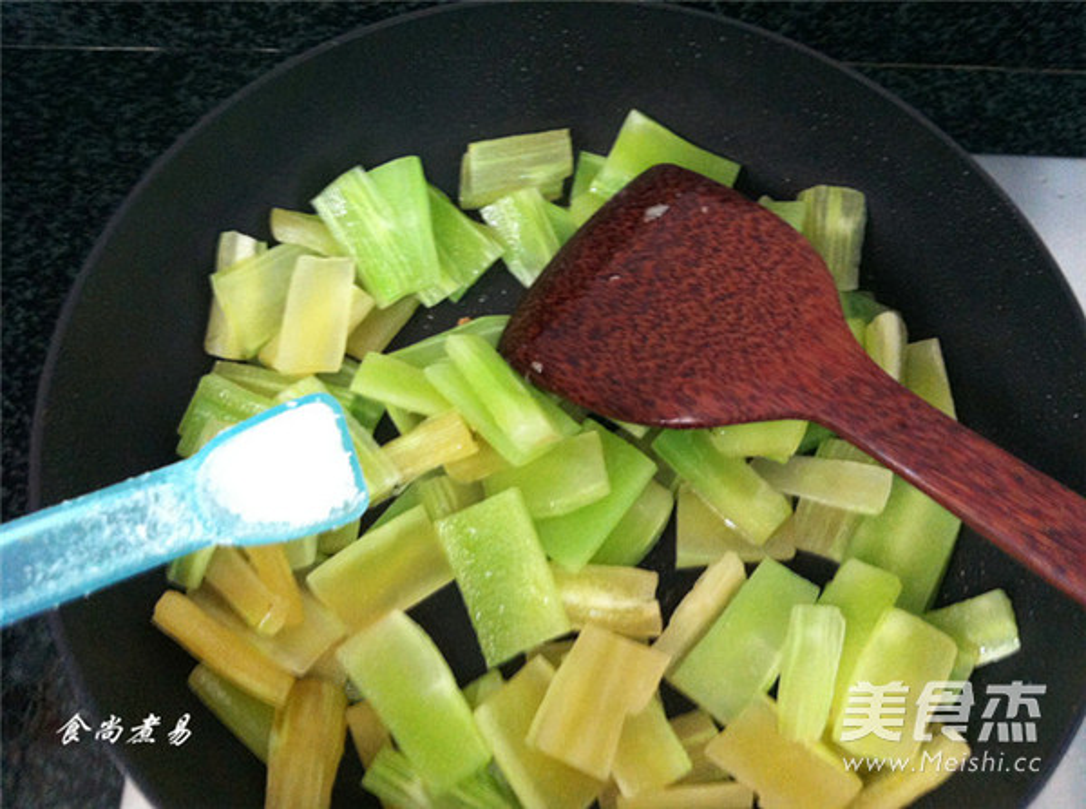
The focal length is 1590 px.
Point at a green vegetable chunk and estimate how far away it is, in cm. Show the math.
Location: (504, 576)
Opposite edges: (478, 504), (527, 648)
Size in the image = √((527 − 478)² + (648 − 504)²) = 152 px
Real size ≈ 3.9 cm
Distance from the camera = focal length × real size ÷ size in the image = 1590 × 3.9 ÷ 152 = 40.8 cm
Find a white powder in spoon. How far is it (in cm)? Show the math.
Location: (285, 469)
Opposite edges: (201, 484), (350, 458)
Size in the image = √((350 − 201)² + (484 − 458)²) = 151 px
Real size ≈ 3.1 cm
Distance from the camera = focal length × real size ÷ size in the image = 1590 × 3.1 ÷ 151 = 32.6 cm
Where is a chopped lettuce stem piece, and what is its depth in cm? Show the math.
Location: (417, 699)
Opposite edges: (370, 627), (466, 777)
Size in the image = √((466 − 370)² + (777 − 627)²) = 178 px
Real size ≈ 4.4 cm
Distance from the camera = focal length × real size ÷ size in the image = 1590 × 4.4 ÷ 178 = 39.3 cm
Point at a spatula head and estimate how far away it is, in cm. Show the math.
Location: (681, 310)
Opposite edges: (518, 310), (840, 310)
Size in the image = 840 − 518 = 322 px
Real size ≈ 8.2 cm
Distance from the camera = focal length × real size ÷ size in the image = 1590 × 8.2 ÷ 322 = 40.5 cm
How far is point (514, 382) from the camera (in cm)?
40.6
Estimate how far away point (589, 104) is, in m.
0.451
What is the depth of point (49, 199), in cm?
44.6
